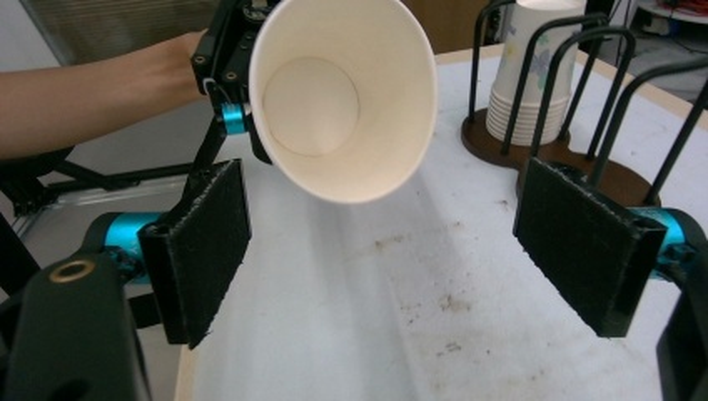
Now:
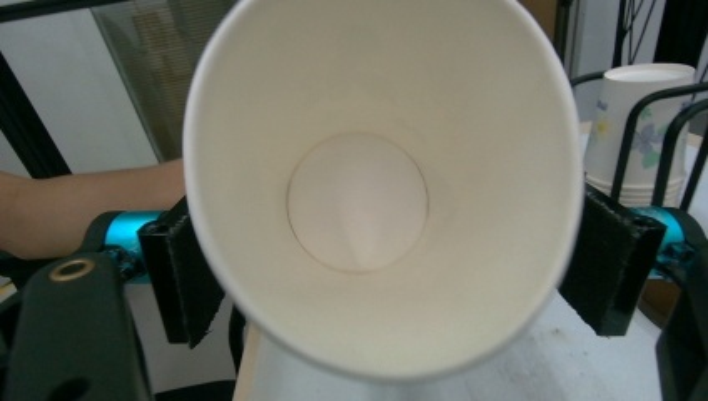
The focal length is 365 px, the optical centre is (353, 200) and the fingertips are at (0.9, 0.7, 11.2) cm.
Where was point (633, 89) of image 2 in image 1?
[536, 16]
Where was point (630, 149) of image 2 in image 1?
[528, 71]
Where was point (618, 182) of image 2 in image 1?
[517, 101]
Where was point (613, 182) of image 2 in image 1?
[513, 101]
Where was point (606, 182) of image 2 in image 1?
[509, 100]
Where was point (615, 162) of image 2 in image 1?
[516, 83]
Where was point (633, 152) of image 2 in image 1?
[531, 74]
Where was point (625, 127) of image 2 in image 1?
[526, 51]
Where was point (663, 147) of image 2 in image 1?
[549, 71]
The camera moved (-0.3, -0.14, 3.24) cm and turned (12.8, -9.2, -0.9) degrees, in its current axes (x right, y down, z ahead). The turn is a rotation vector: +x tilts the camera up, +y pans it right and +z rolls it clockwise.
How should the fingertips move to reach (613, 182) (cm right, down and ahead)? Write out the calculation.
In image 1: (513, 101)
Lens distortion: small, but the point shifts too little to triangulate reliably
Estimated depth ≈ 27.0 cm
Right of the camera ≈ 19.5 cm
Down from the camera ≈ -1.3 cm
Offset = (right, down, depth) - fingertips = (19.5, -1.3, 27.0) - (0.9, 0.7, 11.2) = (18.6, -2.0, 15.8) cm
Would closing now pinch that exact spot? no
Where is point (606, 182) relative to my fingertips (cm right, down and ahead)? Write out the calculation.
In image 1: (509, 100)
Lens distortion: small, but the point shifts too little to triangulate reliably
Estimated depth ≈ 28.7 cm
Right of the camera ≈ 20.2 cm
Down from the camera ≈ -1.4 cm
Offset = (right, down, depth) - fingertips = (20.2, -1.4, 28.7) - (0.9, 0.7, 11.2) = (19.3, -2.1, 17.5) cm
Would closing now pinch that exact spot? no
